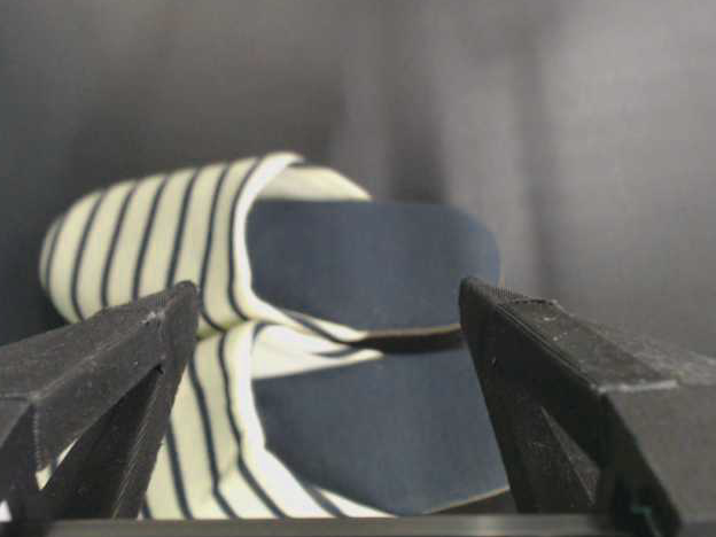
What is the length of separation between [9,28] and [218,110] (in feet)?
0.637

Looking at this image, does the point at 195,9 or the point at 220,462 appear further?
the point at 195,9

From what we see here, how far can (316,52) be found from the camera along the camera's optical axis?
49.8 centimetres

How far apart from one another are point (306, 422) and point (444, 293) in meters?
0.103

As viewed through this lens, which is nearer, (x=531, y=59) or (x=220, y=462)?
(x=220, y=462)

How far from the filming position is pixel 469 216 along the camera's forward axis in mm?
430

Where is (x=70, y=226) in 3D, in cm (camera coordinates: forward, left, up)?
(42.8, 17.0, 2.5)

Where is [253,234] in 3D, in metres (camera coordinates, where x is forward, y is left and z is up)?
(0.417, 0.060, 0.019)

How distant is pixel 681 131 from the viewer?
451 millimetres

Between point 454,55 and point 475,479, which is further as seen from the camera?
point 454,55

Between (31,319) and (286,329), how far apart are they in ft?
0.540

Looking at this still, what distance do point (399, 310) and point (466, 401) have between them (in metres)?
0.063

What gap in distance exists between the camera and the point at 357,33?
502 millimetres

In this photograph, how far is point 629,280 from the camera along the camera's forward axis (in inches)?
16.25

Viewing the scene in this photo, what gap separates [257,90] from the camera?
1.601 feet

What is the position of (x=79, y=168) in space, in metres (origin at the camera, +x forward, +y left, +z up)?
(0.472, 0.181, 0.065)

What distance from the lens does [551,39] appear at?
0.489 m

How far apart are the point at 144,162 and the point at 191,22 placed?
123 millimetres

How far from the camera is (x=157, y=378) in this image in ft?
0.450

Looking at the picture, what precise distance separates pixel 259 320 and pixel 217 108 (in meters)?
0.181

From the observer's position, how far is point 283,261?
0.411m
